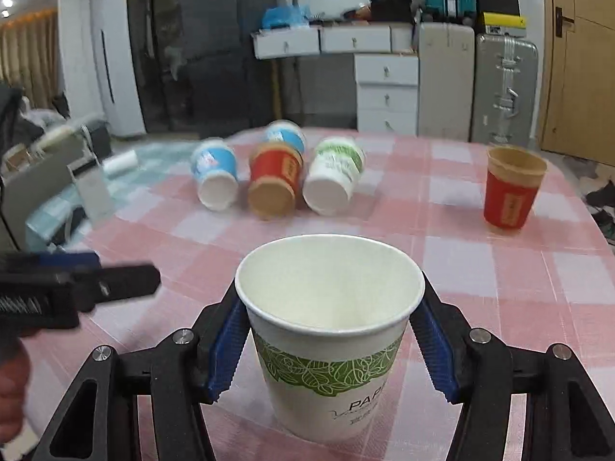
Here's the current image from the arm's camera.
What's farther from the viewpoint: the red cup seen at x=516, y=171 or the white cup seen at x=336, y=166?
the white cup
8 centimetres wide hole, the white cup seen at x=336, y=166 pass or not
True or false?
true
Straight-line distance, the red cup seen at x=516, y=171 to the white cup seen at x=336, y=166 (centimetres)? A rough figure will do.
20 centimetres
